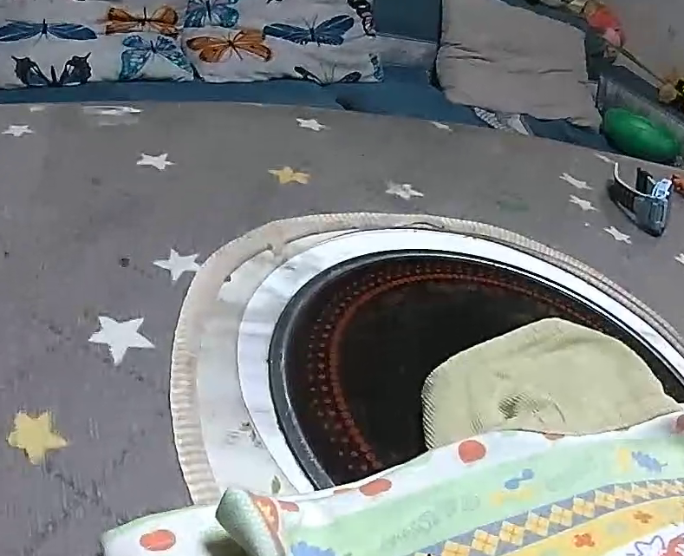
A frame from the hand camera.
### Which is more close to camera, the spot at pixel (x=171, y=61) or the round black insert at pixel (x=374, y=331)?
round black insert at pixel (x=374, y=331)

